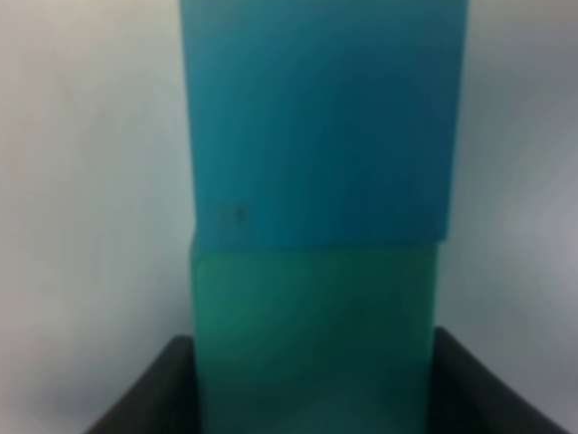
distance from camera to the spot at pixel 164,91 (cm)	12
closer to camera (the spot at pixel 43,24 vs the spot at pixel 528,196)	spot at pixel 43,24
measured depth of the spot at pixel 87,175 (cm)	13
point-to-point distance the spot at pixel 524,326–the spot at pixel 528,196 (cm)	3
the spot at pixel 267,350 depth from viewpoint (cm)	11
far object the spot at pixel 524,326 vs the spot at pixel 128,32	spot at pixel 524,326
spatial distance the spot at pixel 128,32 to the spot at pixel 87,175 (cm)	3
